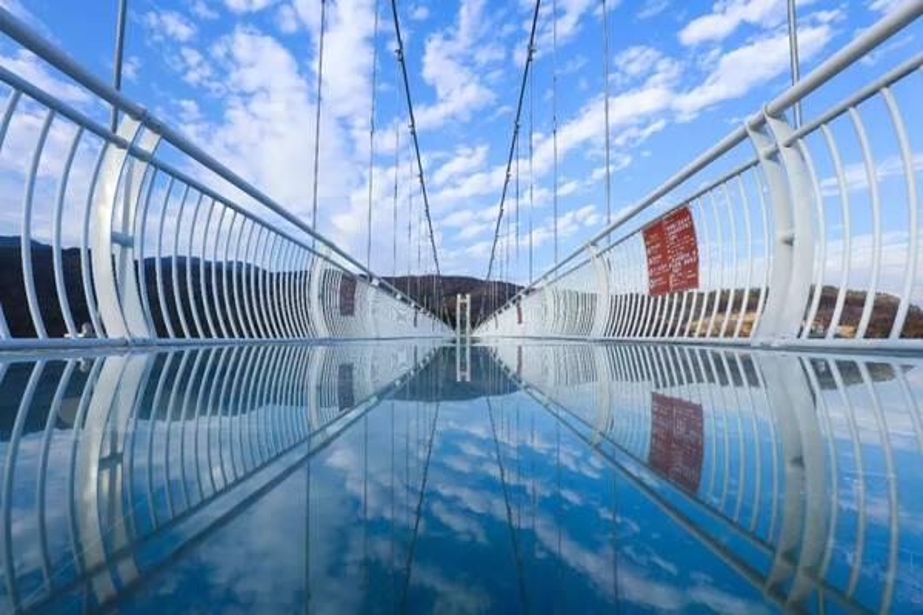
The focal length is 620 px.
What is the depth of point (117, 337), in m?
3.53
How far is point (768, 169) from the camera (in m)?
3.44
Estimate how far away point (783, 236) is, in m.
3.42
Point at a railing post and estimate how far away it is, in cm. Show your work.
Location: (783, 229)
Endpoints: (780, 119), (789, 337)
Apparent size = √((789 - 780)² + (337 - 119)²) = 218 px
Physical size ≈ 120.0 cm
Depth = focal length × physical size / apparent size = 620 × 120.0 / 218 = 341.3 cm
